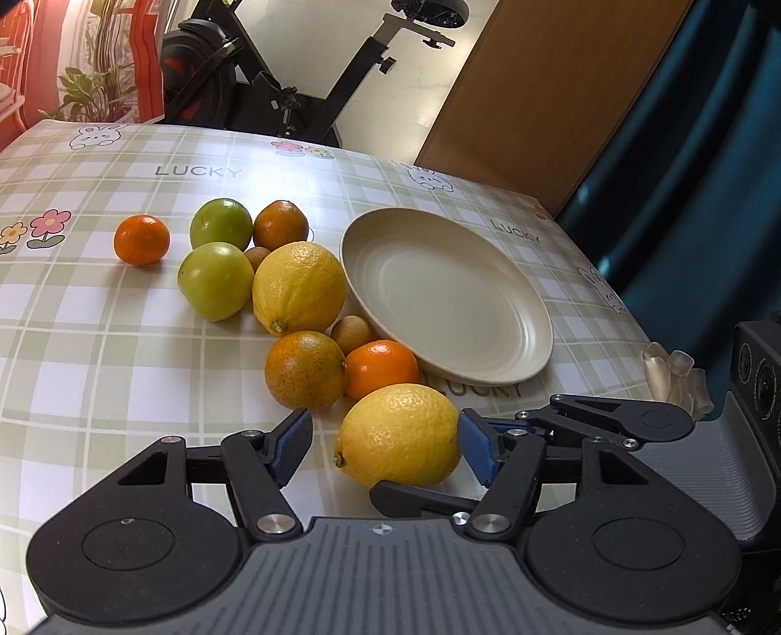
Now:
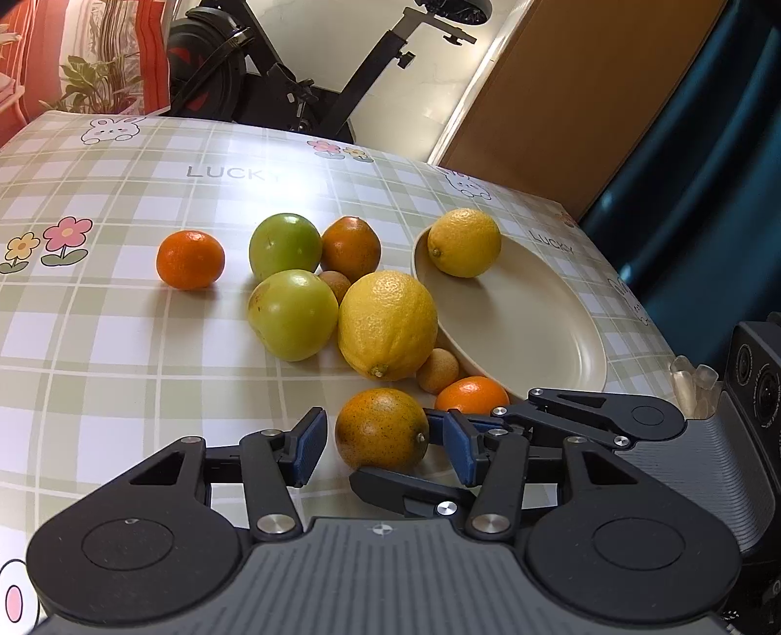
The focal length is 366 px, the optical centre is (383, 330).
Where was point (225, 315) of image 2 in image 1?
[167, 285]
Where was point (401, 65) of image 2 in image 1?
[383, 70]
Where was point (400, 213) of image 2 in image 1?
[350, 203]
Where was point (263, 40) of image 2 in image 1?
[251, 50]
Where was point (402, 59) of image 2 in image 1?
[384, 64]
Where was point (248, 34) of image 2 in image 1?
[237, 45]
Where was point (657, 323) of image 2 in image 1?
[635, 314]
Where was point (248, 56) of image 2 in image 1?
[237, 66]
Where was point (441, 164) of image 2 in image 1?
[414, 162]
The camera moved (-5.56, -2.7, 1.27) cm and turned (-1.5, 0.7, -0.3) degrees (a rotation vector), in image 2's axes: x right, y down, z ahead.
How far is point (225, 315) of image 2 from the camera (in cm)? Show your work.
In image 1: (167, 285)
Lens distortion: too large to triangulate
Depth ≈ 19.7 cm
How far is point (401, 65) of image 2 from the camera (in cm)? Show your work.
In image 1: (383, 70)
Lens distortion: too large to triangulate
Depth ≈ 76.7 cm
